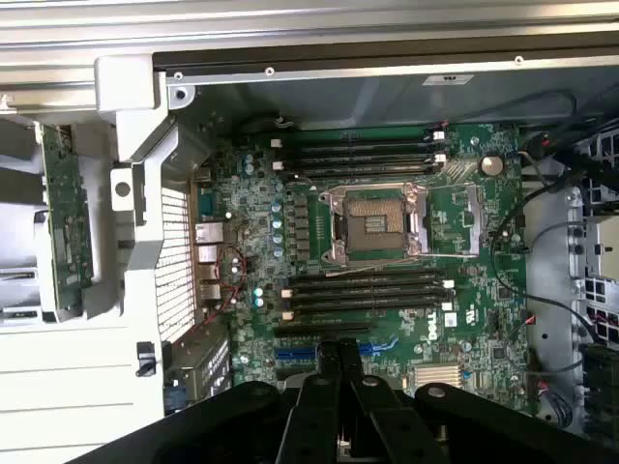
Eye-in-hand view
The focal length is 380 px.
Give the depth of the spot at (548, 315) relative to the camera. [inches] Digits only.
14.4
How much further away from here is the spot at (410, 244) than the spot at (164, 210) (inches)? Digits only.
3.4
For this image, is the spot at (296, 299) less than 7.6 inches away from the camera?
No.
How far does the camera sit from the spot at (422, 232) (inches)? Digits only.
13.7
